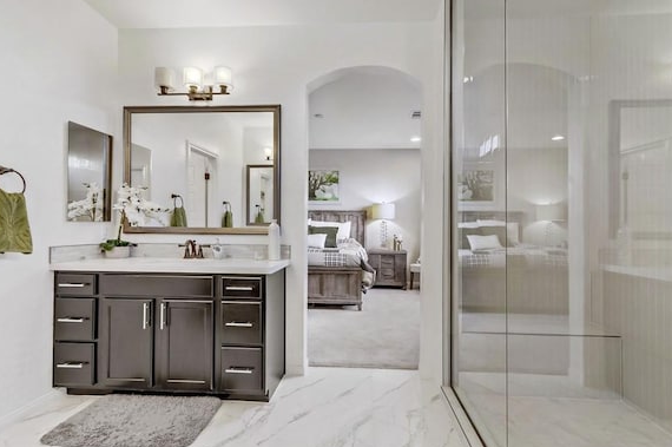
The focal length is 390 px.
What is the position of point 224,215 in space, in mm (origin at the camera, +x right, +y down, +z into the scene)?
(-897, -65, 3146)

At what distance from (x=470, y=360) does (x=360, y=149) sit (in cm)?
580

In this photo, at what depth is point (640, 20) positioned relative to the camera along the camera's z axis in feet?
2.70

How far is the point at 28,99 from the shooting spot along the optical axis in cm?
237

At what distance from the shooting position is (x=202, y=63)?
3.14m

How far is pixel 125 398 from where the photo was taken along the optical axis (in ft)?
8.09

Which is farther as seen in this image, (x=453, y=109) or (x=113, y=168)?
(x=113, y=168)

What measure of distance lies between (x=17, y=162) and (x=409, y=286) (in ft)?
19.0

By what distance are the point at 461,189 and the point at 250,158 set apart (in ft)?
5.44

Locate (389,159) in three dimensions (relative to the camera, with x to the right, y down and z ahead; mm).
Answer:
(1043, -1228, 7498)

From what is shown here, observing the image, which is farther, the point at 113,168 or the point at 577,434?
the point at 113,168

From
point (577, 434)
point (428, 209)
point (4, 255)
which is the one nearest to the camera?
point (577, 434)

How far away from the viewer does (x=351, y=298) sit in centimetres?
515

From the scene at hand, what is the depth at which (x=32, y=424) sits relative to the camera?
7.19 ft

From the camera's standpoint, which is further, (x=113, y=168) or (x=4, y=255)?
(x=113, y=168)

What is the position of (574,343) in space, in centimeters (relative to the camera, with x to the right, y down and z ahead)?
(70, 35, 111)

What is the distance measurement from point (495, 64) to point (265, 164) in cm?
184

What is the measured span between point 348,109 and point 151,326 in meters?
3.78

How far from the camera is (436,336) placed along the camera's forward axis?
9.28 ft

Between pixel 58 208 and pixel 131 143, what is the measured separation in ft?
2.61

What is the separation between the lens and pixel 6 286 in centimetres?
221

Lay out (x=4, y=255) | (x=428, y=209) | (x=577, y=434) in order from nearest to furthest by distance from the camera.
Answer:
(x=577, y=434), (x=4, y=255), (x=428, y=209)

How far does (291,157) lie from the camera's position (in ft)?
10.1
